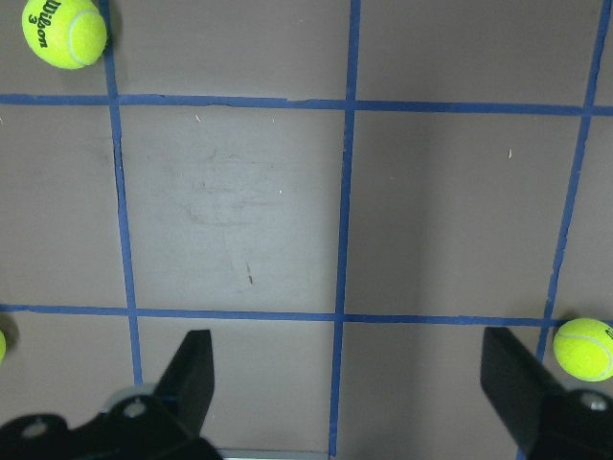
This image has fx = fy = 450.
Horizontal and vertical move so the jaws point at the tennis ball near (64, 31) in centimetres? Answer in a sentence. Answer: Lining up the fingers on the tennis ball near (64, 31) means moving them 22.5 centimeters left and 15.5 centimeters up.
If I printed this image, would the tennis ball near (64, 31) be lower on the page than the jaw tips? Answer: No.
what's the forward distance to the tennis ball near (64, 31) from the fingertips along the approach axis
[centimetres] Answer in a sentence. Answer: In the pointing direction, the distance still to close between the jaws and the tennis ball near (64, 31) is 24.5 centimeters.
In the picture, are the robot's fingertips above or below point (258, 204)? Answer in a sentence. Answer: The robot's fingertips appear below point (258, 204) in the picture.
